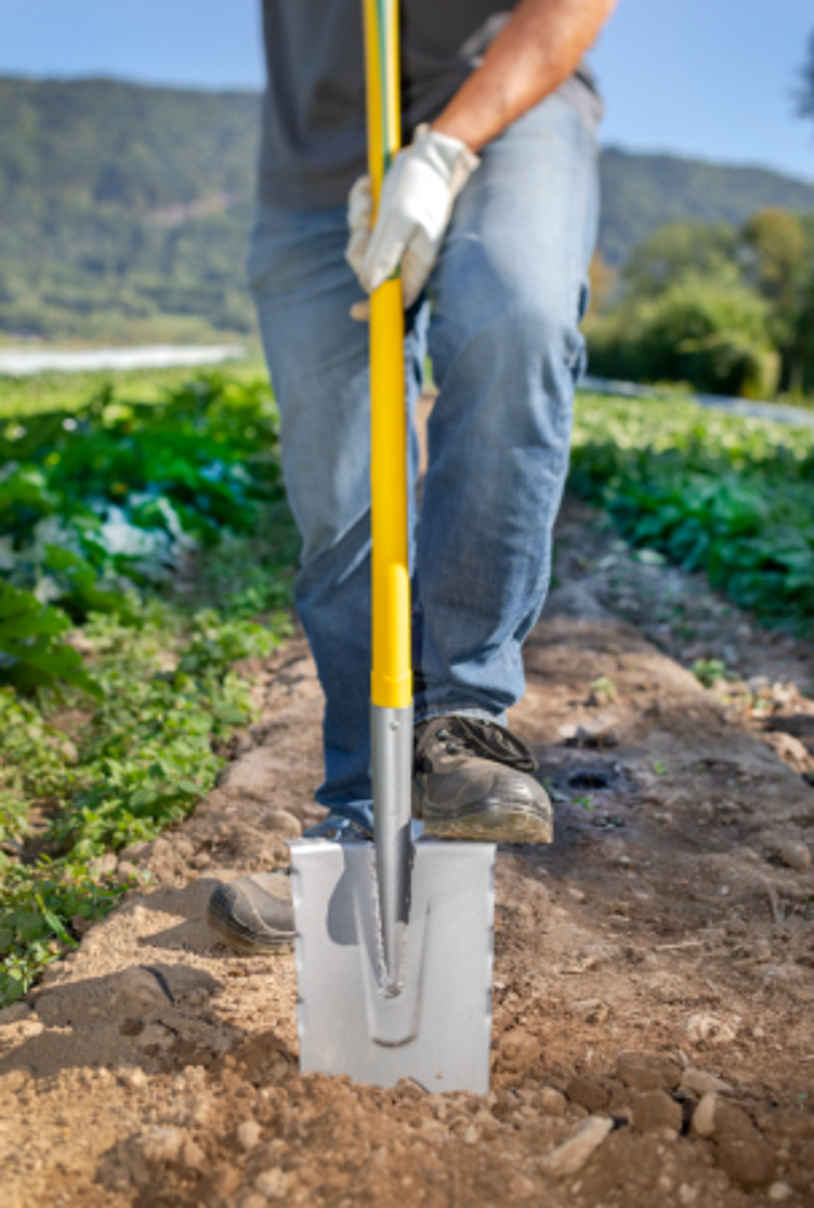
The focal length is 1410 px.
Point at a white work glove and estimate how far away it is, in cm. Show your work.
Position in the image: (407, 213)
Edges: (353, 315), (447, 135)
Size in pixels = sqrt((447 - 353)^2 + (315 - 135)^2) = 203 px
Actual size ≈ 19.9 cm
Distance from the camera = focal length * actual size / size in pixels = 1410 * 19.9 / 203 = 138.2 cm
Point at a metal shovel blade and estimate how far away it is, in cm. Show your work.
Position in the image: (428, 975)
Edges: (372, 844), (425, 1088)
Size in pixels = sqrt((425 - 372)^2 + (1088 - 844)^2) = 250 px
Actual size ≈ 22.6 cm
Distance from the camera = focal length * actual size / size in pixels = 1410 * 22.6 / 250 = 127.5 cm
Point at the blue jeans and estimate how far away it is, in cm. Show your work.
Position in the image: (474, 425)
Edges: (366, 822), (527, 114)
Size in pixels = sqrt((527 - 366)^2 + (822 - 114)^2) = 726 px
Actual size ≈ 73.4 cm
Distance from the camera = focal length * actual size / size in pixels = 1410 * 73.4 / 726 = 142.6 cm
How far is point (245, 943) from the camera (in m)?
1.42
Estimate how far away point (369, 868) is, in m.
1.30
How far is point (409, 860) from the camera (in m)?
1.30
